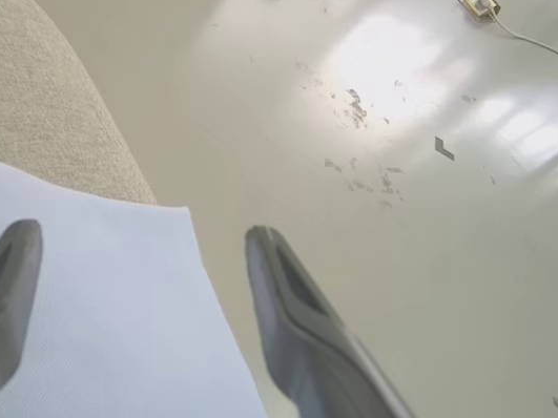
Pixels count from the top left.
What depth would a depth sensor at the camera report for the spot at pixel (495, 313) (centimeters)? Roughly is fine.
102
I need to know which of the spot at pixel (329, 326) and the spot at pixel (449, 232) is farther from the camera.
spot at pixel (449, 232)
Please report the distance between the lens and the spot at pixel (70, 111). (in centimeters) Roughly is fine.
27
Give me the depth of the spot at pixel (398, 118). (in centimeters) Roughly is fine.
118
I need to know: is the spot at pixel (269, 262) over 4 cm from the camera?
Yes
the camera and the spot at pixel (413, 238) more than 60 cm apart?
Yes
Using depth, how far is the spot at pixel (269, 262) from the spot at pixel (329, 326) (centimeters)? Roughly is fine.
2
Quick check: how far is the spot at pixel (449, 232) from the spot at pixel (495, 313) (centimeters)? Roughly is fine.
15
